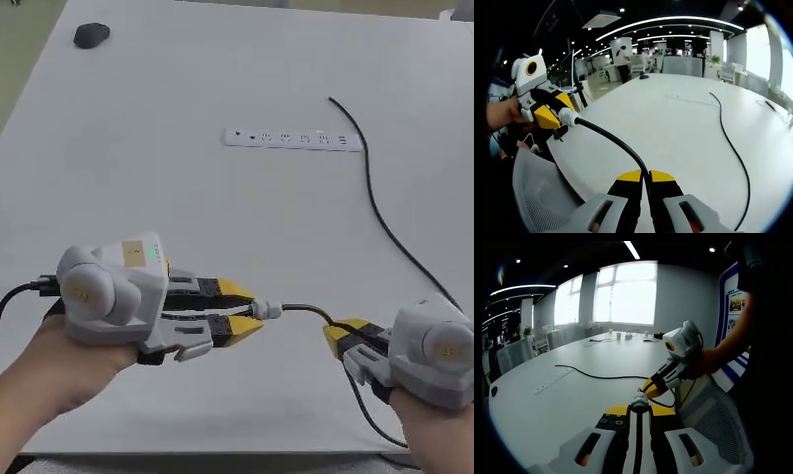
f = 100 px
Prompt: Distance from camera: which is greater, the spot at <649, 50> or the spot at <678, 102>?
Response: the spot at <649, 50>

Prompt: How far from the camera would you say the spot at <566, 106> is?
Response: around 13.2 cm

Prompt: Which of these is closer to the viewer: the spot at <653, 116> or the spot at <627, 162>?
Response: the spot at <627, 162>

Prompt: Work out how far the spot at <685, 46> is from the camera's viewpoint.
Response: around 233.9 cm

